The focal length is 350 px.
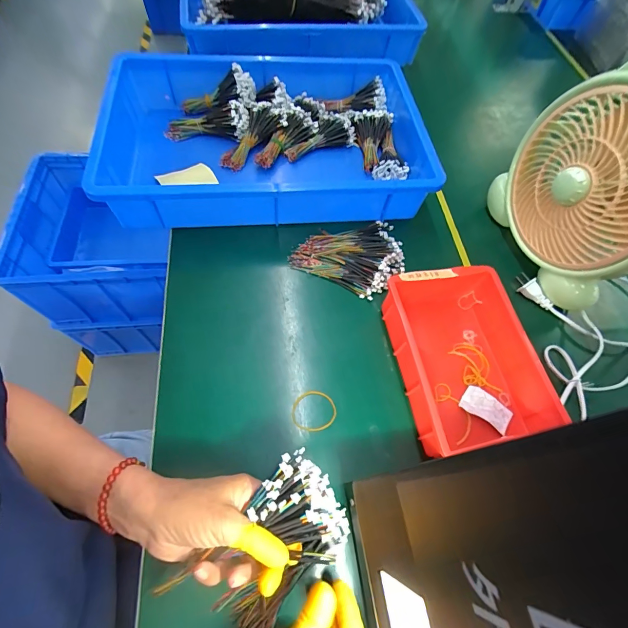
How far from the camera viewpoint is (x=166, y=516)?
25.0 centimetres

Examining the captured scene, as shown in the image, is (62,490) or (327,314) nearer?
(62,490)

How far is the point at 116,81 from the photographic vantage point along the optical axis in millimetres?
527

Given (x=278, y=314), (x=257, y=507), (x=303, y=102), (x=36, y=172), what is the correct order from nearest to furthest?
(x=257, y=507) → (x=278, y=314) → (x=303, y=102) → (x=36, y=172)

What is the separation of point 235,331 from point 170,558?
0.224 m

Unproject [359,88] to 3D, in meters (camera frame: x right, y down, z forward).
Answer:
(0.080, -0.396, 0.610)

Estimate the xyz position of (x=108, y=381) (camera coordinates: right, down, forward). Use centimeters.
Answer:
(-69.7, 23.0, 117.7)

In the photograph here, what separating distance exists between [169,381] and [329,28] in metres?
0.646

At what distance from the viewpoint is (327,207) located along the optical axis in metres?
0.470

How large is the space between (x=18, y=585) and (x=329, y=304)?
13.91 inches

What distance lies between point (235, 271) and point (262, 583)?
333mm

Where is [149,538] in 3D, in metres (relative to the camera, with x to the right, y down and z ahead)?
(-0.122, 0.167, 0.258)

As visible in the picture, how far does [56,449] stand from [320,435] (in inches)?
9.19

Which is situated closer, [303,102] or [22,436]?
[22,436]

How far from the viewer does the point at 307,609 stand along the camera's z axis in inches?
9.39

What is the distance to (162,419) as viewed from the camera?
0.353 m

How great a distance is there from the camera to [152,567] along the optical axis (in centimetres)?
30.0

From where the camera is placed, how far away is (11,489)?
22.2 cm

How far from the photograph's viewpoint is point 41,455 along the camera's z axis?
11.35 inches

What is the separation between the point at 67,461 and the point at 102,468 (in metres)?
0.030

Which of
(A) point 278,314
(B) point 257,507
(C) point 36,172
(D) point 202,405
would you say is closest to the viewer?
(B) point 257,507

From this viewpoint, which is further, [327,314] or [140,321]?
[140,321]

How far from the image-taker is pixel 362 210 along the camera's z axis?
489 millimetres
